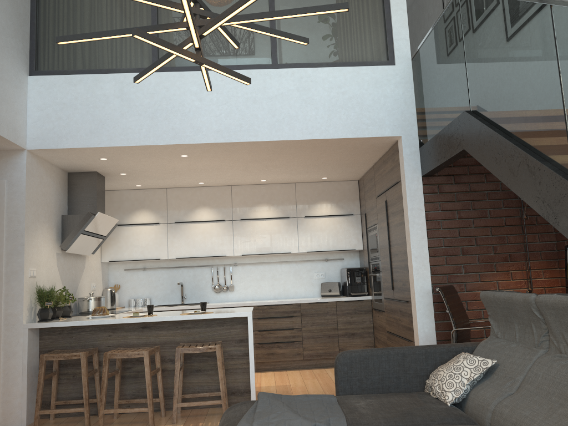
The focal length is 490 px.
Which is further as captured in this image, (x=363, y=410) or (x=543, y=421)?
(x=363, y=410)

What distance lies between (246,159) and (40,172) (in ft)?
6.59

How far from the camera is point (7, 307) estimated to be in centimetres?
427

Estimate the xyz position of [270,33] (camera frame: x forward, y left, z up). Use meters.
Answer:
(2.14, 0.06, 0.78)

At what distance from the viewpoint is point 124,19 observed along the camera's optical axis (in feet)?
15.5

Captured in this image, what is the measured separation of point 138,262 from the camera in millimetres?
6728

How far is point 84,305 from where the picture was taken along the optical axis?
536 cm

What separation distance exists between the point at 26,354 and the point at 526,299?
3921 mm

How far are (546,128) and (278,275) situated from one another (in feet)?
15.0

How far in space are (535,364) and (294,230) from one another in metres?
4.31

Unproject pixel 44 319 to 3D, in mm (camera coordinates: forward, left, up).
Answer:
(4424, 2153, -955)

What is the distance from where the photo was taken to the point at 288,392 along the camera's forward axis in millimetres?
4878

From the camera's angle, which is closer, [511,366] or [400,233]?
[511,366]

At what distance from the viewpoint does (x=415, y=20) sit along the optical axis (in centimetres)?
817

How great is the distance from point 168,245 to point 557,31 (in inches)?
200

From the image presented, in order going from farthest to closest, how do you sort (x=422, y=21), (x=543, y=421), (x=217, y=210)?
1. (x=422, y=21)
2. (x=217, y=210)
3. (x=543, y=421)

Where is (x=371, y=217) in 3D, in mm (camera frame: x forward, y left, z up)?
(6030, -1071, -58)

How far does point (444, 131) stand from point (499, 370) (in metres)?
2.01

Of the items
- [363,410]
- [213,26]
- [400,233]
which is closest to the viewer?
[213,26]

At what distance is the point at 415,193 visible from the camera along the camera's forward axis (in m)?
4.56

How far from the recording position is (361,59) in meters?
4.77

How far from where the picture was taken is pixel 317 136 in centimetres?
459

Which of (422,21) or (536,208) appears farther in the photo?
(422,21)
